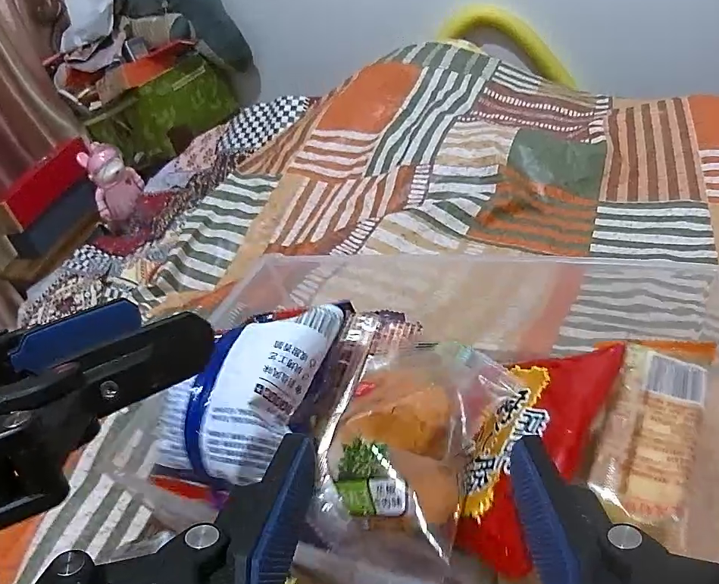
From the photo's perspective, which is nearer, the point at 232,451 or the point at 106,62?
the point at 232,451

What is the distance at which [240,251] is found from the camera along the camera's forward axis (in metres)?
0.569

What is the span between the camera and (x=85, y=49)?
1.428 meters

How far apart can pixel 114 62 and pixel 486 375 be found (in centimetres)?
178.0

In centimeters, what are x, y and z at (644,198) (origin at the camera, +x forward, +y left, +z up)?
(42.8, -30.0, 10.7)

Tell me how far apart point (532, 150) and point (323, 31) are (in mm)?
1270

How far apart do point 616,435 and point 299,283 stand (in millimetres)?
222

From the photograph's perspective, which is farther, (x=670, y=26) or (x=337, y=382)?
(x=670, y=26)

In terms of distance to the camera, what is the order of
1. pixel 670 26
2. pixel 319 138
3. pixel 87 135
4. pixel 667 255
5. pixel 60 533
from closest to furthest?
pixel 60 533 → pixel 667 255 → pixel 319 138 → pixel 670 26 → pixel 87 135

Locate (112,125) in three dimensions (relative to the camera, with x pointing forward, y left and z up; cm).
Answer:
(146.3, 90.6, 61.8)

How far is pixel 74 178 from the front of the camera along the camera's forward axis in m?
0.984

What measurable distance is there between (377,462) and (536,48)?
1.466 metres

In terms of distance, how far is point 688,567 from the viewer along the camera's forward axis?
57 mm

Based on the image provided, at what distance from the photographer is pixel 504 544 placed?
12.3cm

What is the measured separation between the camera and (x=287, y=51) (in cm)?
155.5

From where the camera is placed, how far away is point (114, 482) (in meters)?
0.278

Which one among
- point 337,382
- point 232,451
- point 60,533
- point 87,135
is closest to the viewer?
point 232,451

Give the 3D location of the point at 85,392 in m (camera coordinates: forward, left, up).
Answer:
(0.099, 0.068, -0.023)

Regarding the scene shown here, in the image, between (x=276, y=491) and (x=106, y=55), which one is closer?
(x=276, y=491)

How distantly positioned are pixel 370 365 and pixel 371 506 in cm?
6.2

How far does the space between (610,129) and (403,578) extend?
1.901 ft

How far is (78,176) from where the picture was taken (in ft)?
3.252

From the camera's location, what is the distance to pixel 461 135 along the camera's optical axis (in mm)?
533
